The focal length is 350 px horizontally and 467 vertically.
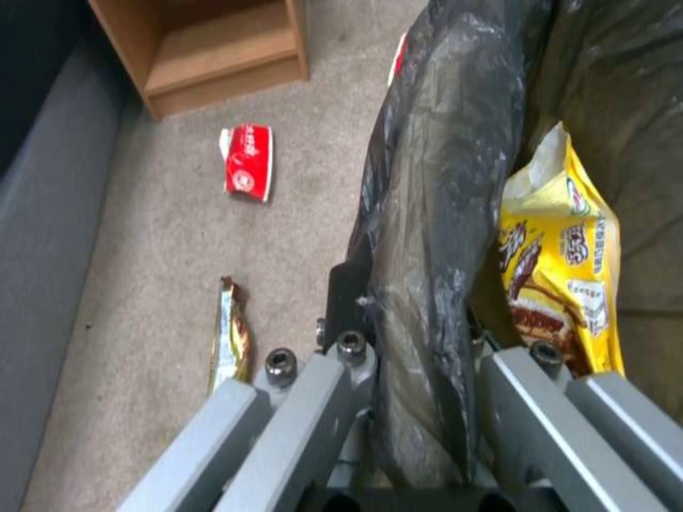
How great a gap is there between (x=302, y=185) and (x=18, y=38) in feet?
1.672

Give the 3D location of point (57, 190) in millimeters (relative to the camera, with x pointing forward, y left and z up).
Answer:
(650, 526, 102)

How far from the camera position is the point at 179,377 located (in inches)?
22.53

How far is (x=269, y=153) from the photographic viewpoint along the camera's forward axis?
0.744 meters

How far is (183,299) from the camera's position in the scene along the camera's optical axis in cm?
64.3

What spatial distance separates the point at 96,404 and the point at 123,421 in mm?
62

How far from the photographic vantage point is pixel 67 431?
1.839ft

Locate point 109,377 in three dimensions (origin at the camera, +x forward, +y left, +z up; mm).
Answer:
(593, 390, -143)

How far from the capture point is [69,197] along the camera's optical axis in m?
0.679

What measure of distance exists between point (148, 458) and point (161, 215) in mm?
382

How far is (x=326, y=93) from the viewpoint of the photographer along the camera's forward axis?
0.838 meters

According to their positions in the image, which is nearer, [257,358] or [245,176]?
[257,358]

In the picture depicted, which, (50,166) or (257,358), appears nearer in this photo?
(257,358)

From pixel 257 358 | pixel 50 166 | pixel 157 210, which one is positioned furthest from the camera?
pixel 157 210

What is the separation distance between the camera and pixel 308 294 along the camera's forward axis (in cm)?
60.2

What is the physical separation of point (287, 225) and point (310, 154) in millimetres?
147

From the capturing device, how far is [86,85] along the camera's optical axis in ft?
2.574
